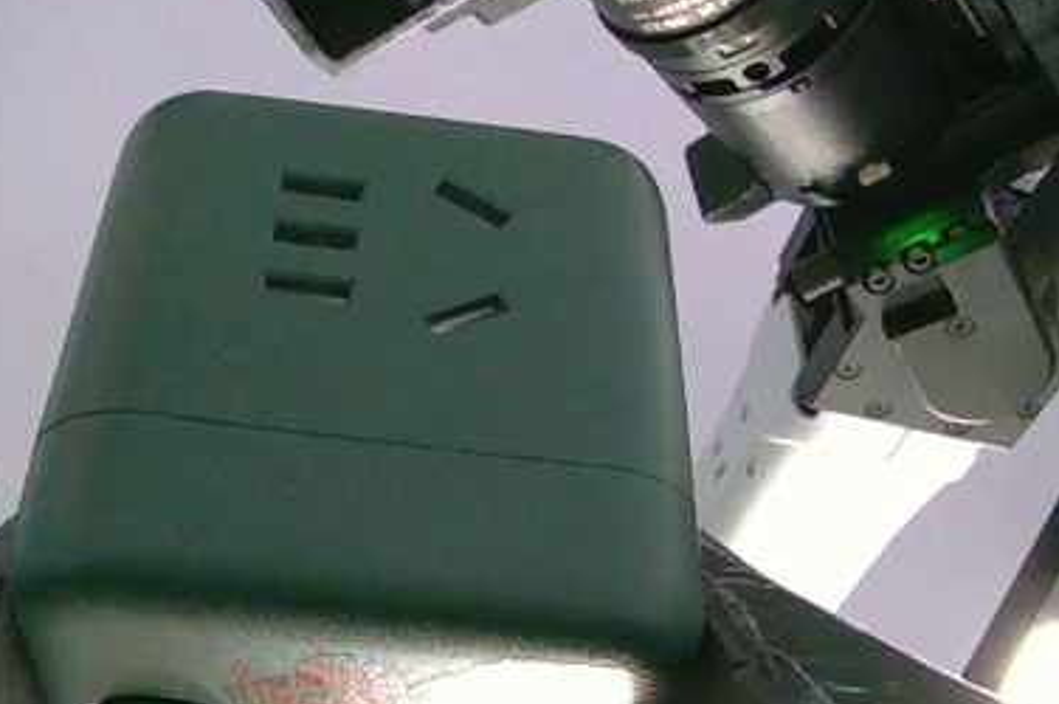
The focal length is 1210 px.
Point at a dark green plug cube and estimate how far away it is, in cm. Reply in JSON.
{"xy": [367, 395], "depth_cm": 10.2}
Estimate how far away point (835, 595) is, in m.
0.395
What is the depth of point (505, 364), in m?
0.105
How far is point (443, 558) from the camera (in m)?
0.095
